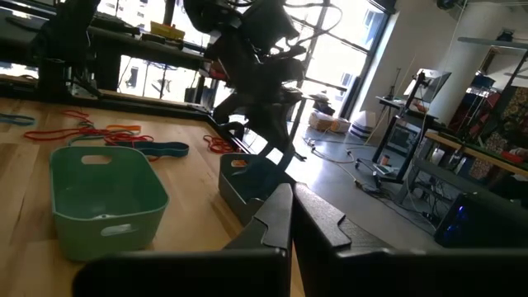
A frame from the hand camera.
> Measure the gap from the fingertips to the teal basket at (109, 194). Use inches. Answer in JSON.
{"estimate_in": 13.4}
